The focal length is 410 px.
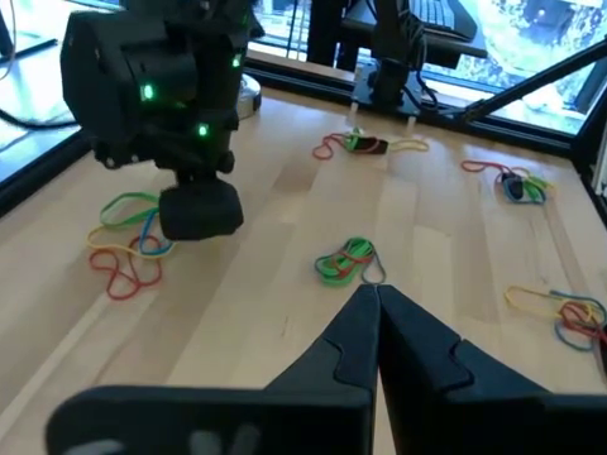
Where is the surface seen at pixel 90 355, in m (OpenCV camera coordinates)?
(-0.170, 0.103, 0.334)

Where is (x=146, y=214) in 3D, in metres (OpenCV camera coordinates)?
(-0.175, -0.015, 0.465)

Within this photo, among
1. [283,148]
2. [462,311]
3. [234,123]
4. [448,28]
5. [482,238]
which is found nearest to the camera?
[234,123]

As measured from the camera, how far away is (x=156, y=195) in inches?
19.46

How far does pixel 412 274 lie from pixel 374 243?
0.06 metres

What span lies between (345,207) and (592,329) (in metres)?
0.31

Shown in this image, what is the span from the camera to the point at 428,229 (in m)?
0.51

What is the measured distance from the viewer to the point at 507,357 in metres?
0.38

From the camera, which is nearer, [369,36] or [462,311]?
[462,311]

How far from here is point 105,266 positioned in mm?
405

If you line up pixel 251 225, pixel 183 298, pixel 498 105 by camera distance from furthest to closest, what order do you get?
pixel 498 105 > pixel 251 225 > pixel 183 298

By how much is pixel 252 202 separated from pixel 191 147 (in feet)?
0.56

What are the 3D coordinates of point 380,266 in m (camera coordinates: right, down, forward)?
(0.085, 0.043, 0.451)

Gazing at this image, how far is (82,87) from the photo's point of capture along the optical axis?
0.891 feet

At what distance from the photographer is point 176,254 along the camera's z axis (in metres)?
0.43

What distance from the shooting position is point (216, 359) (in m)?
0.34

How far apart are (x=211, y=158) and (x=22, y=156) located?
28.9cm

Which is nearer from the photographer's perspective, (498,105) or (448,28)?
(498,105)

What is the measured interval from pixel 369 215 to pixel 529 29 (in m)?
3.25

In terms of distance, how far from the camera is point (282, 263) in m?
0.44

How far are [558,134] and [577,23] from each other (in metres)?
2.81

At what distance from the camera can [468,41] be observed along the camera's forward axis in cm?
93.8

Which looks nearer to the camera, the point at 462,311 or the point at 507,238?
the point at 462,311
